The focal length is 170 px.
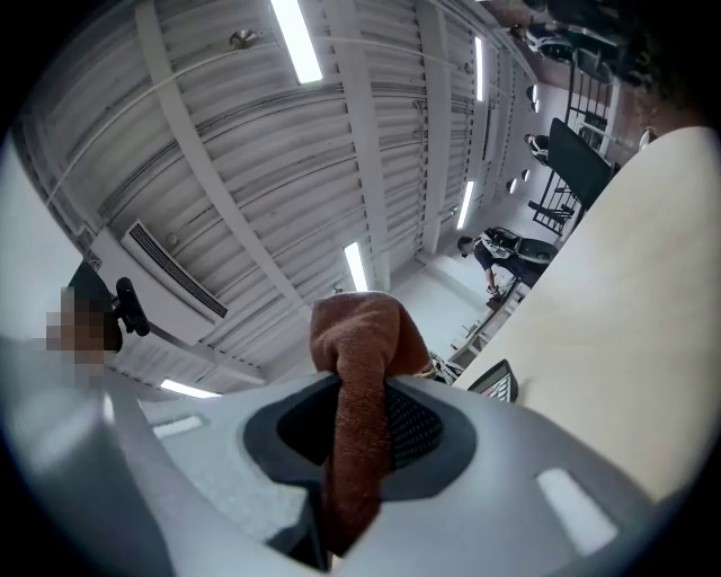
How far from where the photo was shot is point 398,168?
2411 millimetres

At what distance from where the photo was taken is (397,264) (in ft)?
13.555

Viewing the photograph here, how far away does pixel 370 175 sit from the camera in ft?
6.775

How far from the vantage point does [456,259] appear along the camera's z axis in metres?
3.976

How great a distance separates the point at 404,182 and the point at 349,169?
1.181 meters

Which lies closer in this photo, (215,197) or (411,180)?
(215,197)

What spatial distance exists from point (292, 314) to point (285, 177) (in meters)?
2.253

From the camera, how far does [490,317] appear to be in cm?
167.5

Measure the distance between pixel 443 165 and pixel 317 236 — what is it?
8.391ft

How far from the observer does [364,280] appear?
102.44 inches

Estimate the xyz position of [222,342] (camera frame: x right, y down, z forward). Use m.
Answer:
(-2.328, 0.887, 2.289)

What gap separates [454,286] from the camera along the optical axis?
374.8 cm

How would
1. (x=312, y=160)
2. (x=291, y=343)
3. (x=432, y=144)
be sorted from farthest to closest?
(x=291, y=343)
(x=432, y=144)
(x=312, y=160)

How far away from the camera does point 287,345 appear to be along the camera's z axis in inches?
134.19

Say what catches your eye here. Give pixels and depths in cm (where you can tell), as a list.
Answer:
- calculator [493, 383]: 23.9 cm
- counter [631, 303]
- cloth [362, 371]

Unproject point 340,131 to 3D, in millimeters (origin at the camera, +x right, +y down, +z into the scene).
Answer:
(-259, -1885, 1592)

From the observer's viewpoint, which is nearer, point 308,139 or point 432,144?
point 308,139

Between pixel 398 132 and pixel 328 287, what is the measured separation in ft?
9.357
